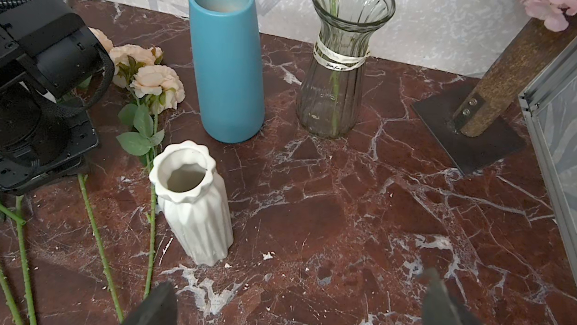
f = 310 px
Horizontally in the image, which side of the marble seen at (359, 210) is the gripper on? left
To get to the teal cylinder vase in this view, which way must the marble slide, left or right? left
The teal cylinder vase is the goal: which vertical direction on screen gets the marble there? up
